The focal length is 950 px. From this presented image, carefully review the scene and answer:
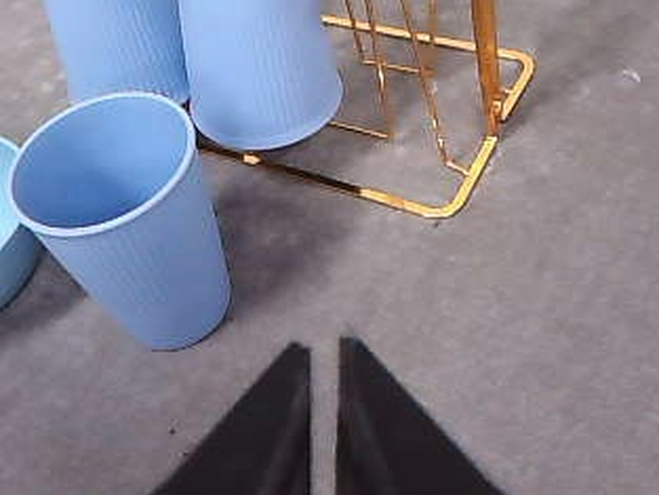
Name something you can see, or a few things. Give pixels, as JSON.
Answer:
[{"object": "upright blue cup", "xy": [125, 220]}]

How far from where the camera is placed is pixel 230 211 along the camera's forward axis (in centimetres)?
51.5

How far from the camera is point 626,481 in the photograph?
384 millimetres

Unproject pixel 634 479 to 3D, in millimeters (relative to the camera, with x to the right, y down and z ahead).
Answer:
(119, 89, 384)

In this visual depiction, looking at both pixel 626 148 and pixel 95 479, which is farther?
pixel 626 148

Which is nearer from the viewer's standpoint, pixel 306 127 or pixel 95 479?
pixel 95 479

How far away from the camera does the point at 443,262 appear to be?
0.465 meters

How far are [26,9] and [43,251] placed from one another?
0.244 m

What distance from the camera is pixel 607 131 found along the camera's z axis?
1.626 ft

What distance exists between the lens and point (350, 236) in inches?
19.19

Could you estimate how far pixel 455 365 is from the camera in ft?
1.410

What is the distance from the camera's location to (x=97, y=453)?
44.0 centimetres

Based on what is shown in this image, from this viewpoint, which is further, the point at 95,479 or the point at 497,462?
the point at 95,479

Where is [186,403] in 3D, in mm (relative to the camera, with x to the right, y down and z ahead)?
(-66, 71, 446)

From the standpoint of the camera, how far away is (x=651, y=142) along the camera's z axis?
484mm

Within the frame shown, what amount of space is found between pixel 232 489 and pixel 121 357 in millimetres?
395

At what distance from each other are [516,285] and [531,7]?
0.205 meters

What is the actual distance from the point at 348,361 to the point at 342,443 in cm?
1.0
